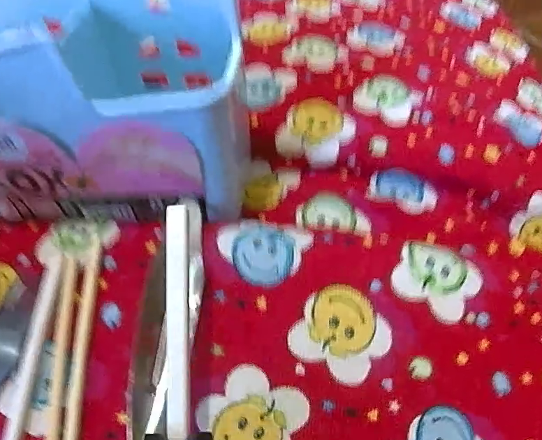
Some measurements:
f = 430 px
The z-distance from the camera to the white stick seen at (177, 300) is 120 mm.
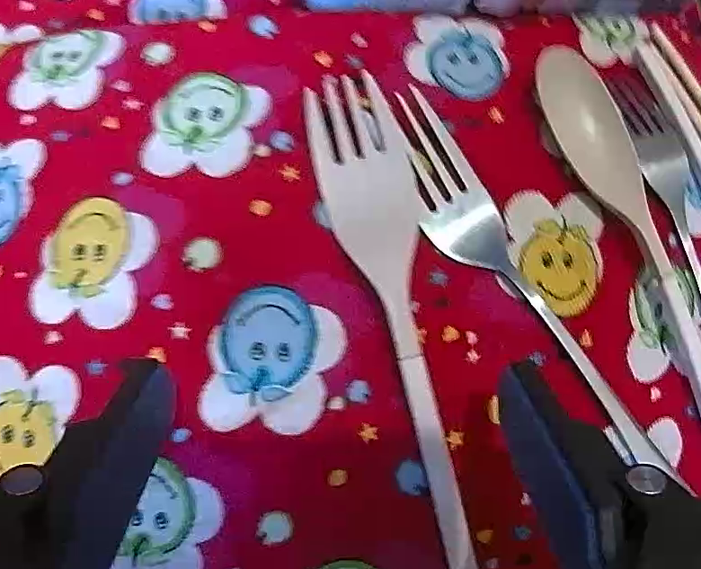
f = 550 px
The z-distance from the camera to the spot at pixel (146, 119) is 156 mm.
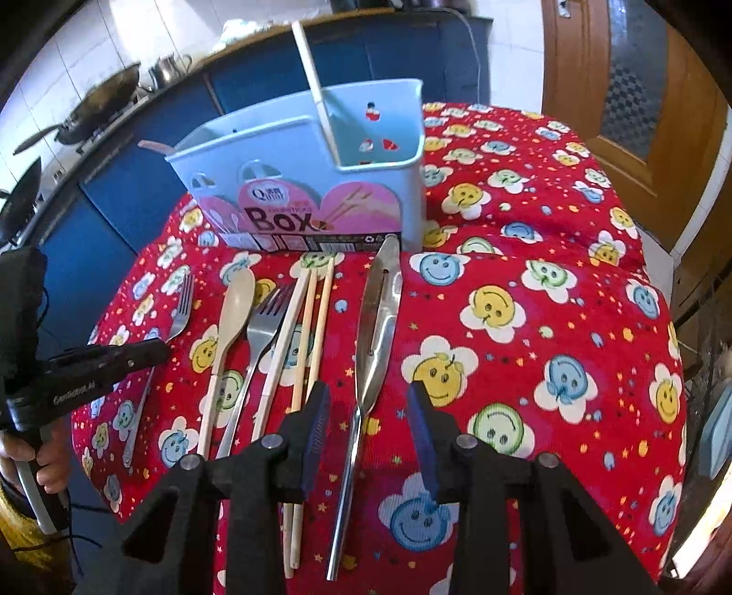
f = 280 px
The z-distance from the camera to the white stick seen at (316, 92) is 141 mm.
